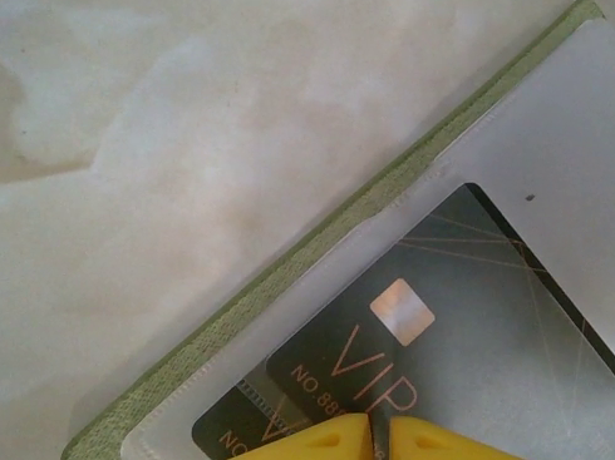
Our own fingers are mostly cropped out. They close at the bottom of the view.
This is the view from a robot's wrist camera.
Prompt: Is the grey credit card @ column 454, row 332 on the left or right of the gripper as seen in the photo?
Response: right

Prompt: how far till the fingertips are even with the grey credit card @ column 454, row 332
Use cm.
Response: 2.0

